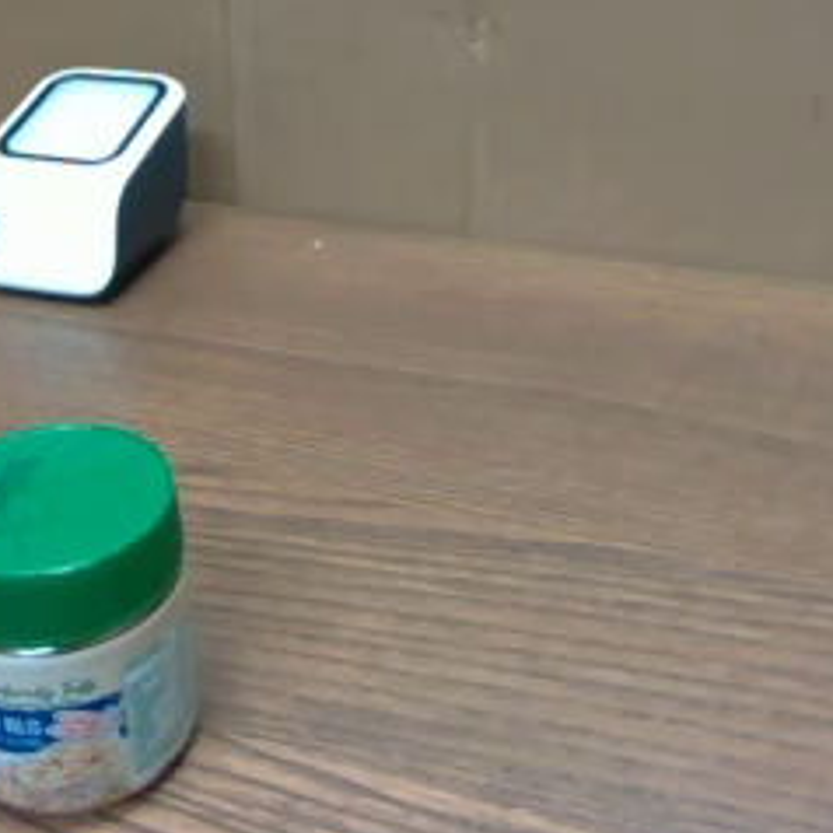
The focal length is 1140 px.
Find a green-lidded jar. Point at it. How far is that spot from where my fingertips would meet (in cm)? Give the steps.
Where the fingertips would meet: pixel (386, 689), depth ≈ 9.5 cm
Green-lidded jar: pixel (54, 561), depth ≈ 26.9 cm
Forward = object depth - fingertip depth = 26.9 - 9.5 = 17.4 cm
Right of the fingertips ≈ -7.9 cm
Down from the fingertips ≈ 3.4 cm
Total distance = √(forward² + right² + down²) = √(17.4² + (-7.9)² + 3.4²) = 19.4 cm
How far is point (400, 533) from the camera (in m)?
0.412
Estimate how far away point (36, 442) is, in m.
0.313
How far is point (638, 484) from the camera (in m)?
0.440
